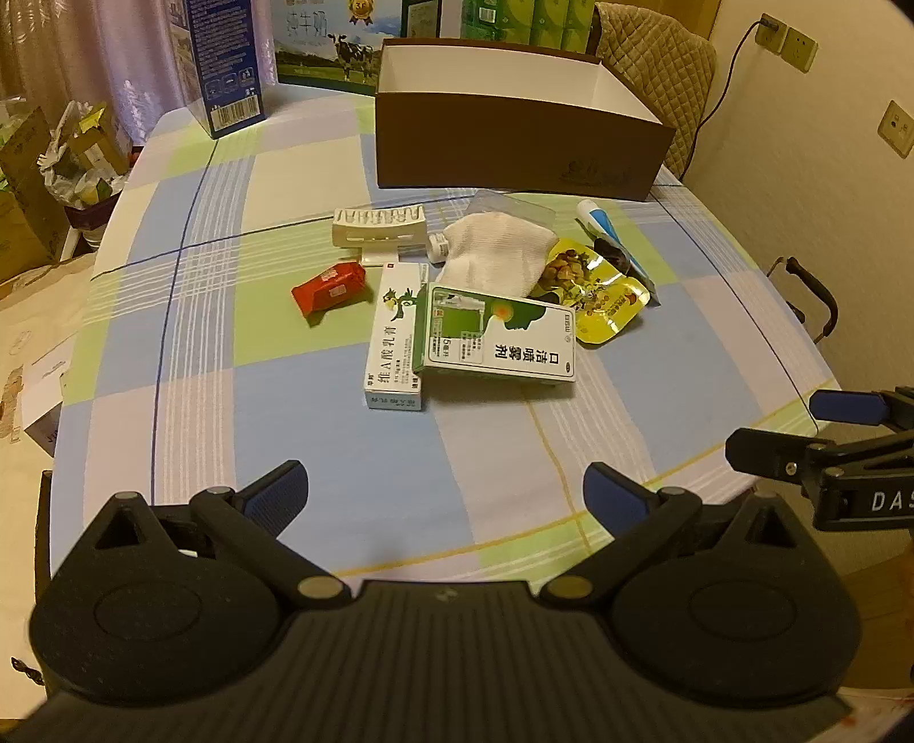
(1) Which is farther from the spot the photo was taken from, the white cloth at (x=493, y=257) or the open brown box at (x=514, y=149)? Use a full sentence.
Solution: Ranking the white cloth at (x=493, y=257) and the open brown box at (x=514, y=149) by depth, the farther comes out as the open brown box.
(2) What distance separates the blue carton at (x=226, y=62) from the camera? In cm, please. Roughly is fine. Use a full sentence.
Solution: Relative to the camera, the blue carton at (x=226, y=62) sits at a depth of 42 centimeters.
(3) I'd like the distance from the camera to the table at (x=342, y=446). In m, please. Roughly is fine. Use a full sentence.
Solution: The estimated depth of the table at (x=342, y=446) from the camera is 0.28 meters.
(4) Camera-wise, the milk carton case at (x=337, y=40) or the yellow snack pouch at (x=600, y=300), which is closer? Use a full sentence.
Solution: Of the milk carton case at (x=337, y=40) and the yellow snack pouch at (x=600, y=300), the camera is closer to the yellow snack pouch.
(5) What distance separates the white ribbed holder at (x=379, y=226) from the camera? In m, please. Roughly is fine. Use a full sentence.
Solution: Relative to the camera, the white ribbed holder at (x=379, y=226) sits at a depth of 0.35 meters.
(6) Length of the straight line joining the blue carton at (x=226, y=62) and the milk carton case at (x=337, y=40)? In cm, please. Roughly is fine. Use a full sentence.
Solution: Going straight from the blue carton at (x=226, y=62) to the milk carton case at (x=337, y=40) covers 19 centimeters.
